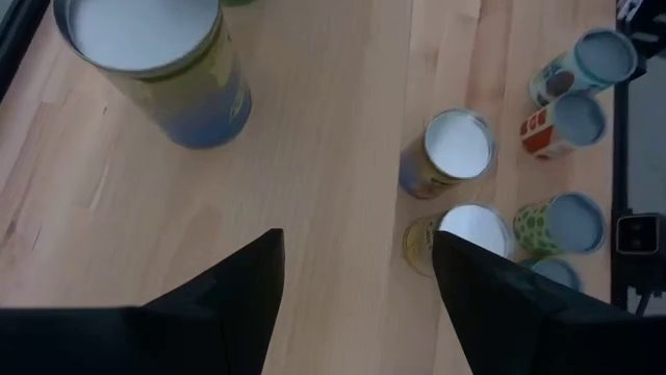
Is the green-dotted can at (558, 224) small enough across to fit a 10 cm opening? Yes.
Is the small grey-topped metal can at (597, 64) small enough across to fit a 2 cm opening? No.
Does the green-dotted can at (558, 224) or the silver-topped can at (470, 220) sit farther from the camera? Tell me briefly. The green-dotted can is the farther one.
